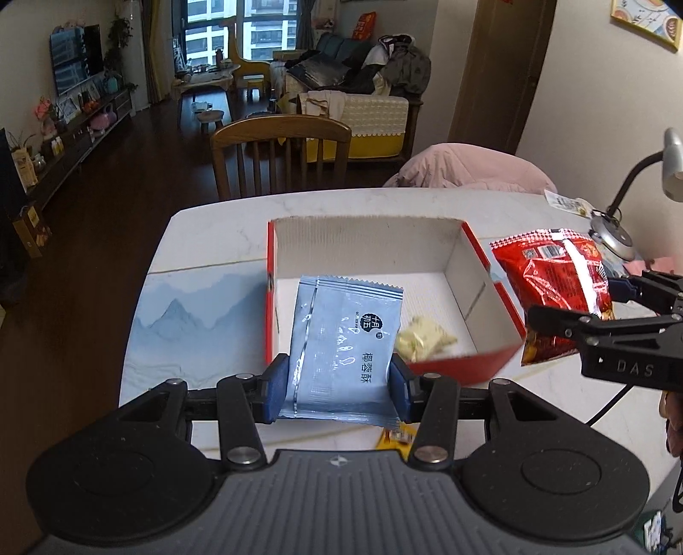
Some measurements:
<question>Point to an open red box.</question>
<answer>(x=499, y=361)</answer>
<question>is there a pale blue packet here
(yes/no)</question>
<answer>Yes</answer>
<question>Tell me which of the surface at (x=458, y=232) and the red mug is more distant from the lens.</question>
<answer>No red mug visible</answer>
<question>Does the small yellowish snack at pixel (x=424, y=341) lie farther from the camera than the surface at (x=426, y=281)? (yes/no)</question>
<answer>No</answer>
